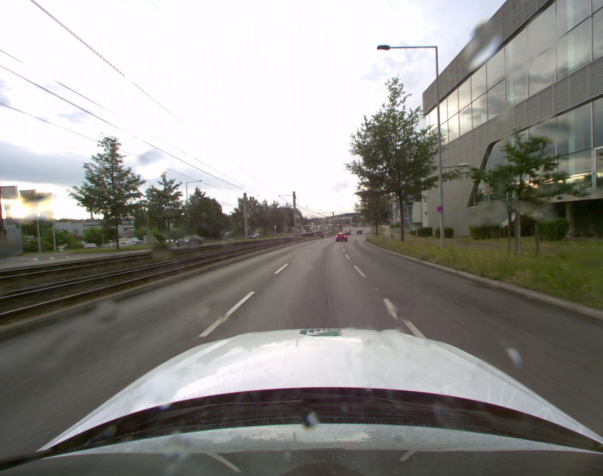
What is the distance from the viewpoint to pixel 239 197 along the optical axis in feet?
239

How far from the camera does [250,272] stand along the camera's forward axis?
10105 millimetres

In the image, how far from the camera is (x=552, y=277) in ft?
18.2

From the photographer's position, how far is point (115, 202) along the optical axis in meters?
29.0

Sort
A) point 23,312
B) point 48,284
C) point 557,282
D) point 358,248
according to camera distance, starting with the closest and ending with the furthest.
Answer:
1. point 557,282
2. point 23,312
3. point 48,284
4. point 358,248

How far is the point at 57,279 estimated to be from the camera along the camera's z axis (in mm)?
9247

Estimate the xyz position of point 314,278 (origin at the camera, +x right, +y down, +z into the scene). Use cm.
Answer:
(46, 133, 867)

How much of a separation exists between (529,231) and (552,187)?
18671 mm

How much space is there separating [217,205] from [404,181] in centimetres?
4821

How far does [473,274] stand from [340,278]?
4.21 m

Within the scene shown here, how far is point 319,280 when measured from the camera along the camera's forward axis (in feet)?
27.4

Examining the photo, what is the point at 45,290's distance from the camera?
764 centimetres

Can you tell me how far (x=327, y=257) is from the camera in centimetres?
1551

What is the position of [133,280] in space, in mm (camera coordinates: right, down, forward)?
(-6188, 1532, 9989)

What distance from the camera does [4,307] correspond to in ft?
20.6

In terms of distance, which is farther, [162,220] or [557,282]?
[162,220]

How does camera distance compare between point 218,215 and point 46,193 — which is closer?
point 46,193

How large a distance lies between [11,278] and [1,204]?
94.5ft

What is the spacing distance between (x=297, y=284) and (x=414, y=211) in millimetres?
76334

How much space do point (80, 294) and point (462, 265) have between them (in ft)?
38.1

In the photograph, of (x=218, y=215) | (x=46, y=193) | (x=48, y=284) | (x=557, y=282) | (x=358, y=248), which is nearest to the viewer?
(x=557, y=282)

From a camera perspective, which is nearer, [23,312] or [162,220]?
[23,312]

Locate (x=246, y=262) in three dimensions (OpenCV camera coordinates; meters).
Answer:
(-2.87, 1.26, 13.82)
